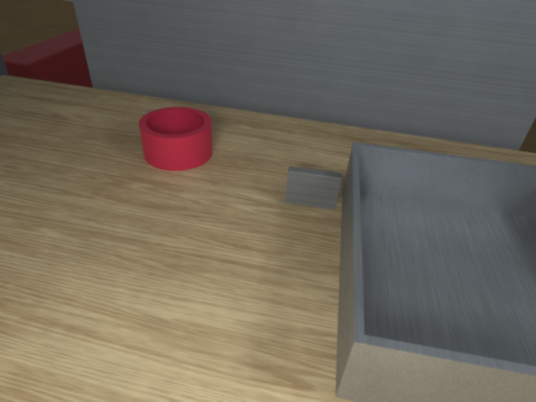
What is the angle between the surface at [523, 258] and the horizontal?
0 deg.
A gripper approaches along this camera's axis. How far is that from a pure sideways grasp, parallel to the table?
37 deg.
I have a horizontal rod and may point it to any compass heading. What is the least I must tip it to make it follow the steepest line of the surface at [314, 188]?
90 deg.
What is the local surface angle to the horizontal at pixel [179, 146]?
90 deg.
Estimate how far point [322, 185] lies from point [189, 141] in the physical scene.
7.0 inches.
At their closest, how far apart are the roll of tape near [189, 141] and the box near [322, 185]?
5.0 inches.
